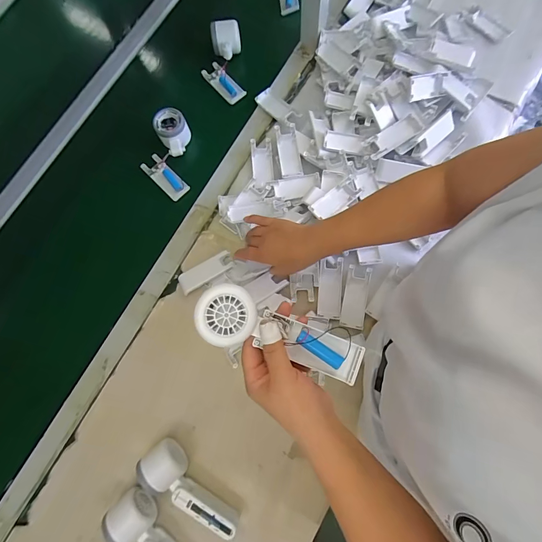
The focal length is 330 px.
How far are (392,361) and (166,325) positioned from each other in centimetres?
38.8

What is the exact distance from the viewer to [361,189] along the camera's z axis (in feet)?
1.87

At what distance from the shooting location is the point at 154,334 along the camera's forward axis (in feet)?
1.87

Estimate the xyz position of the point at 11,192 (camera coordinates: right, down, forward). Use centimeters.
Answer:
(-61.7, -18.8, 78.8)

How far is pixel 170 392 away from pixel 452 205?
50.0 centimetres

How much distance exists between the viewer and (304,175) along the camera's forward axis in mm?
599

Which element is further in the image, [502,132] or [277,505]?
[502,132]

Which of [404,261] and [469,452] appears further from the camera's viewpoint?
[404,261]

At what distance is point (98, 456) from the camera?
53.4 centimetres

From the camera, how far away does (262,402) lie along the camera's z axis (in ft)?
1.01

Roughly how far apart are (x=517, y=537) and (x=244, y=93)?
721mm

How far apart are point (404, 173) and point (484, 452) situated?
1.579 feet

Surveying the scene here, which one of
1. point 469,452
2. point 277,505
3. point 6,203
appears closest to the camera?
point 469,452

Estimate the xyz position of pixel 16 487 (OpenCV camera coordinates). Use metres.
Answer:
(-0.402, 0.341, 0.536)

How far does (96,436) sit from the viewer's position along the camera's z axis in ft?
1.77

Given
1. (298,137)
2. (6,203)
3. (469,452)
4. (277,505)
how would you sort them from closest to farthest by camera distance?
(469,452) < (277,505) < (298,137) < (6,203)

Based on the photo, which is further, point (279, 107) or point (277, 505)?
point (279, 107)

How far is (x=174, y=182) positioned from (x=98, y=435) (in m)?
0.45

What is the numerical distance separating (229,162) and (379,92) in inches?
11.62

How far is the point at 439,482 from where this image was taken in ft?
0.75

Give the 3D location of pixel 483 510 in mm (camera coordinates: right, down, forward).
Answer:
(123, 138, 193)

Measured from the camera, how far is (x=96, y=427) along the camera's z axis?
1.781 ft

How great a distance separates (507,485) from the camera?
0.18 m
